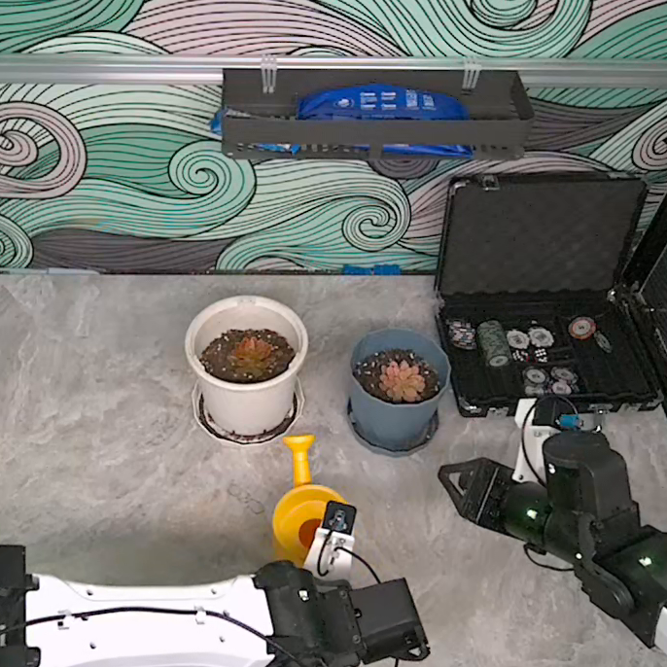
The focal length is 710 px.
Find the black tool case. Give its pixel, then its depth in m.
(530, 310), 1.138 m
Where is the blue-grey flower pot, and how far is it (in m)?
(389, 427), 0.982 m
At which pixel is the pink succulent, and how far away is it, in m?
(394, 374), 0.965 m
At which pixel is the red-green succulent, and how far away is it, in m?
(248, 356), 0.980 m
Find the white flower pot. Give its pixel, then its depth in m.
(247, 355), 0.980 m
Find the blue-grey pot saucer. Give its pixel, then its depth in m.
(432, 433), 1.021 m
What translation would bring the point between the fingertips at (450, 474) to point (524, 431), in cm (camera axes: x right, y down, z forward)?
5.4, -6.3, -9.0
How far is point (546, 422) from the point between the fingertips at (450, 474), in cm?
14.2
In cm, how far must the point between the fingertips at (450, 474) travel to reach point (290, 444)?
19.8
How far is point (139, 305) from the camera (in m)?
1.189
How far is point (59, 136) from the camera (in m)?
1.073
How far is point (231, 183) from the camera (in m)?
1.140
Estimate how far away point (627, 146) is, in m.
1.087
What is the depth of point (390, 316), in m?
1.178
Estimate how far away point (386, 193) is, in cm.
116.2
